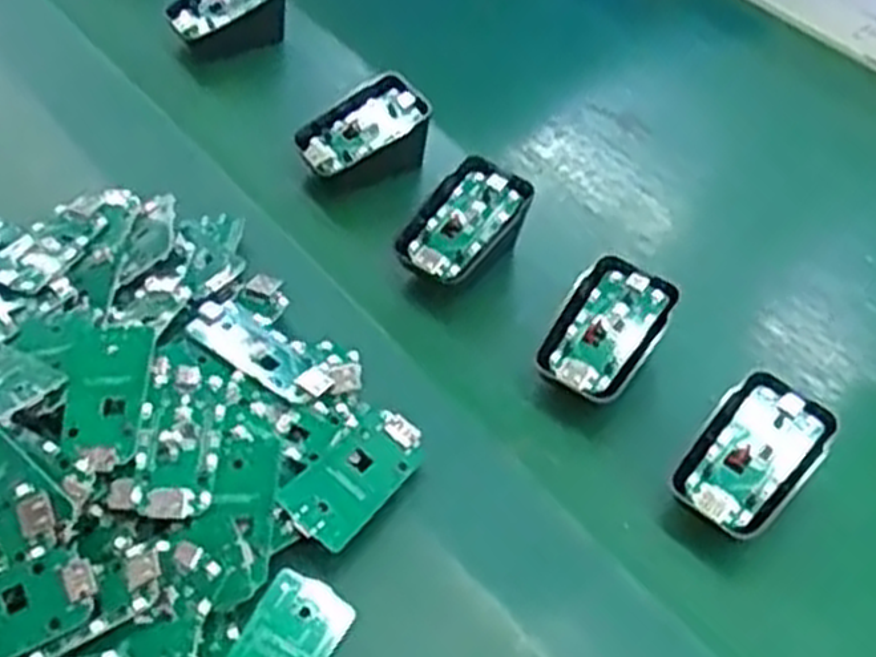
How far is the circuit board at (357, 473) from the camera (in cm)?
40.7
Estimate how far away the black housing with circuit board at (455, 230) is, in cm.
51.5
